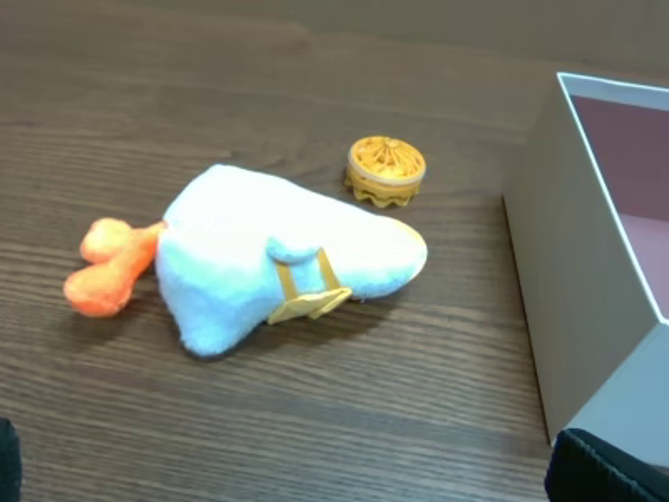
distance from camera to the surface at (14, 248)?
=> Its depth is about 294mm.
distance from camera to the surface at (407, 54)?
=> Its depth is about 541mm.
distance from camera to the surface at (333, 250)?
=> Its depth is about 242mm.
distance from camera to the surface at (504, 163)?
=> Its depth is about 424mm.
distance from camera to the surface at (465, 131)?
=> Its depth is about 449mm.
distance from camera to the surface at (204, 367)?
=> Its depth is about 257mm.
